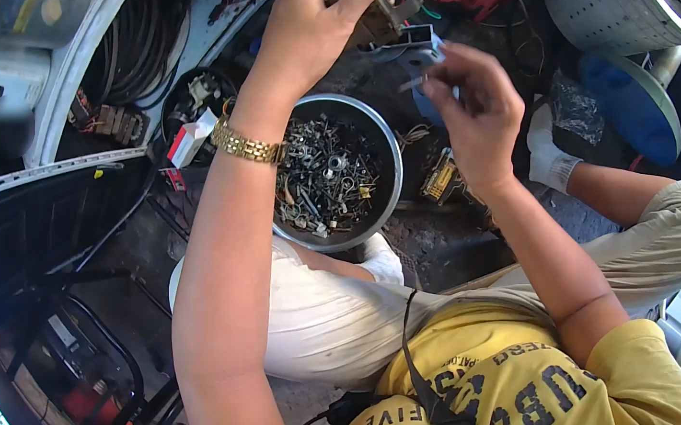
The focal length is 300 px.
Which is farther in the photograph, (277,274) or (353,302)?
(353,302)

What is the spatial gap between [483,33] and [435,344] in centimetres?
61.3

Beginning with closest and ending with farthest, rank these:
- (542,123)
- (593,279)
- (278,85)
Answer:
(278,85) < (593,279) < (542,123)

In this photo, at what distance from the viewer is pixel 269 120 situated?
0.576 ft

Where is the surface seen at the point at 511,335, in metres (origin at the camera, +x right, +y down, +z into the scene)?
(0.186, 0.140, 0.269)

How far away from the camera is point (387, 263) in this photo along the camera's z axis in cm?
54.7

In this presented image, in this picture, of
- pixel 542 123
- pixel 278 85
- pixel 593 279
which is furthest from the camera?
pixel 542 123

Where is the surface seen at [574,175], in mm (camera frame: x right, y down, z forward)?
(404, -61, 393)

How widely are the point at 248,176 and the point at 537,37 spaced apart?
681 mm

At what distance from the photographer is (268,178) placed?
19.6 cm

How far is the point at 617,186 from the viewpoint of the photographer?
318 mm

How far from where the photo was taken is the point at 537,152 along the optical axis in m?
0.469

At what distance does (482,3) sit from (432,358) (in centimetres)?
64.6

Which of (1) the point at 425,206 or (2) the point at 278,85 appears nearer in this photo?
(2) the point at 278,85

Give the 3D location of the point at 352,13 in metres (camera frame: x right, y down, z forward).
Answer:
(0.005, -0.134, 0.167)

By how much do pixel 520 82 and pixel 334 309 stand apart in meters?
0.628

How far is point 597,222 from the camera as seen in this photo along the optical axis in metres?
0.567

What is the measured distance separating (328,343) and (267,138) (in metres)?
0.228

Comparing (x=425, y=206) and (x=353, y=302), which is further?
(x=425, y=206)

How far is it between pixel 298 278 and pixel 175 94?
1.748 feet

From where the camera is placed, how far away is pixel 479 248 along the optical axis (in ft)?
2.131

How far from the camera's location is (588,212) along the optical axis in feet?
1.870

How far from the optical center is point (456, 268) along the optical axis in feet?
2.212
